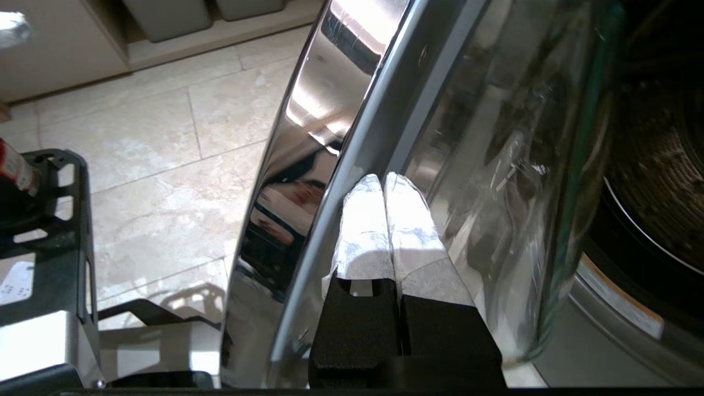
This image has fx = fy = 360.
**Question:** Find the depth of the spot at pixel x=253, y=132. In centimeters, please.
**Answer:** 107.7 cm

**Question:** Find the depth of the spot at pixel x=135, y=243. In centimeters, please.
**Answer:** 99.2 cm

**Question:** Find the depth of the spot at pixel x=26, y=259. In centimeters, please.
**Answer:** 39.9 cm

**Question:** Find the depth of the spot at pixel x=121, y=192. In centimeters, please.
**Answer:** 105.4 cm

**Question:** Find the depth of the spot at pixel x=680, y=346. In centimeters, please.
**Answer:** 41.9 cm

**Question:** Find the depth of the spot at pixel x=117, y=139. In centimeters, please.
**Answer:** 112.2 cm

